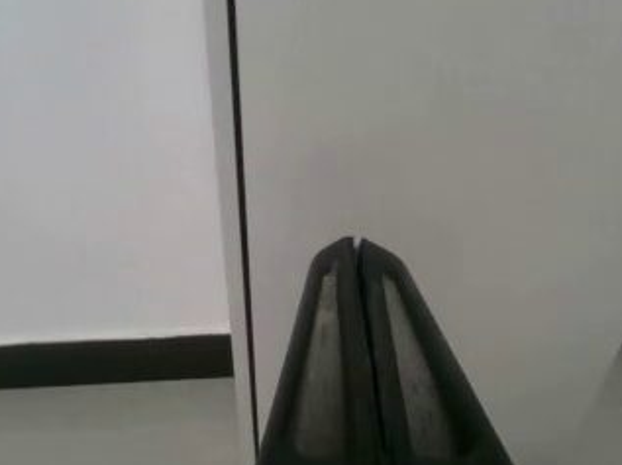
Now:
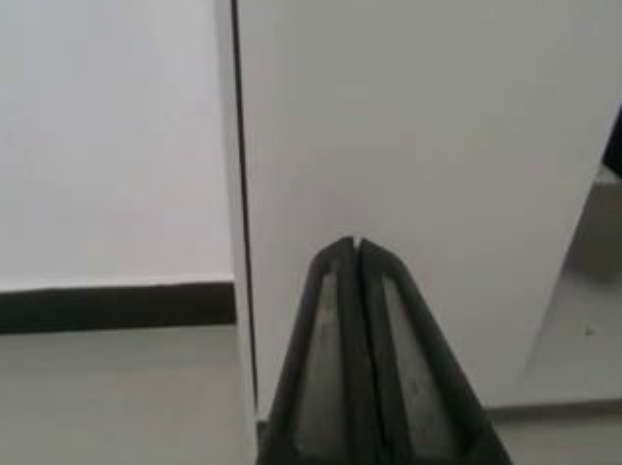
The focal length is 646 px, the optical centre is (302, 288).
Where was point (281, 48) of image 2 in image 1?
[288, 133]
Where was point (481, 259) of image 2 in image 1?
[522, 356]
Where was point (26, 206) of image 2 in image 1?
[4, 258]
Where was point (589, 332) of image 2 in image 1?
out of view
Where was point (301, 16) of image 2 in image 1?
[313, 96]
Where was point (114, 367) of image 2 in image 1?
[103, 429]
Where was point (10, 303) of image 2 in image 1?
out of view
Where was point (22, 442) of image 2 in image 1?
out of view
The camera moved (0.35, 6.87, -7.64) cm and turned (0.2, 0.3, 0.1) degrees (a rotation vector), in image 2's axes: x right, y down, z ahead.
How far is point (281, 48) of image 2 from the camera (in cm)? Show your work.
Same point in image 1: (288, 133)
Lens distortion: small
Without the rotation = (288, 133) rotated by (-0.2, -0.3, -0.1) degrees = (284, 135)
Shift in y = 135 - 48 = 87 px
Pixels from centre = 135 - 288 = -153 px
Depth = (focal length × move down - pixels from centre × move ahead) / shift = (646 × 6.87 - (-153) × (-7.64)) / 87 = (4438.02 - 1168.92) / 87 = 3269.1 / 87 = 37.6 cm
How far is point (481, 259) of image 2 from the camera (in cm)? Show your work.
Same point in image 1: (522, 356)
Lens distortion: small
Without the rotation = (522, 356) rotated by (-0.2, -0.3, -0.1) degrees = (518, 358)
Shift in y = 358 - 259 = 99 px
Pixels from centre = 358 - 288 = 70 px
Depth = (focal length × move down - pixels from centre × move ahead) / shift = (646 × 6.87 - 70 × (-7.64)) / 99 = (4438.02 - (-534.8)) / 99 = 4972.82 / 99 = 50.2 cm
